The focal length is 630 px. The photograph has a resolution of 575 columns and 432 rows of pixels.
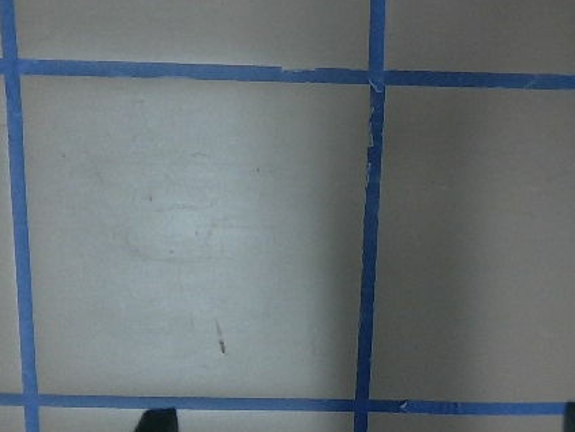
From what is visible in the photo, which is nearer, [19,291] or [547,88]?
[547,88]

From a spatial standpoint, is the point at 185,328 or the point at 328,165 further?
the point at 185,328

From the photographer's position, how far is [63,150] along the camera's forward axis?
0.429 metres

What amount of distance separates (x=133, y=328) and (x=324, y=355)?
138 millimetres

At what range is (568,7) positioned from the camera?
0.398m

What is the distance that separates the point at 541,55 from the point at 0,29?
35.4 cm

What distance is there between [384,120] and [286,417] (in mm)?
230

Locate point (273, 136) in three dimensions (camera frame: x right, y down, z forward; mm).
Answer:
(-10, -54, 423)

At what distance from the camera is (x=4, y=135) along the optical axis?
42.8cm

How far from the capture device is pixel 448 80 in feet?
1.350

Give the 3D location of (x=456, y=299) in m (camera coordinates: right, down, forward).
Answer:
(0.121, 0.060, 0.448)

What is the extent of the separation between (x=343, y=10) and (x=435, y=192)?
0.137 m

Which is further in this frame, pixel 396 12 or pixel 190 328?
pixel 190 328

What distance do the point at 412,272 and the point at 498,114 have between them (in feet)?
0.405

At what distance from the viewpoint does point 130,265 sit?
447mm

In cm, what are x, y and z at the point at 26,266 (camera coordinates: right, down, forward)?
(-18.1, 3.5, 44.9)

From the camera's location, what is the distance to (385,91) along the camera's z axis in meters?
0.414

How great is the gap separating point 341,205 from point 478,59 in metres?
0.134

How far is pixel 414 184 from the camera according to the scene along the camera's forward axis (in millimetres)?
429

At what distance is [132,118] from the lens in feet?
1.388

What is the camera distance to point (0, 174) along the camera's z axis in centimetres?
43.4
